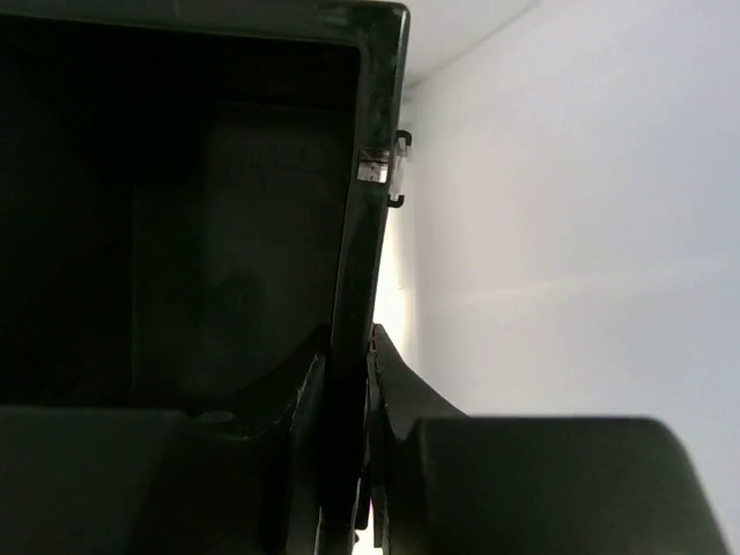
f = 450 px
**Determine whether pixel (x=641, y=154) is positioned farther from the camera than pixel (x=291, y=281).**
yep

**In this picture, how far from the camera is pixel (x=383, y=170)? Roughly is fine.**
11 cm

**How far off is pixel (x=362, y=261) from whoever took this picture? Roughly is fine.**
11 cm

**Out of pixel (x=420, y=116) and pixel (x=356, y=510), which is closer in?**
pixel (x=356, y=510)

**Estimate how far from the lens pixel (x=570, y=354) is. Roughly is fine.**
34 cm

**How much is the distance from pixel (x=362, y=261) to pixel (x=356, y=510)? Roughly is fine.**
6 cm

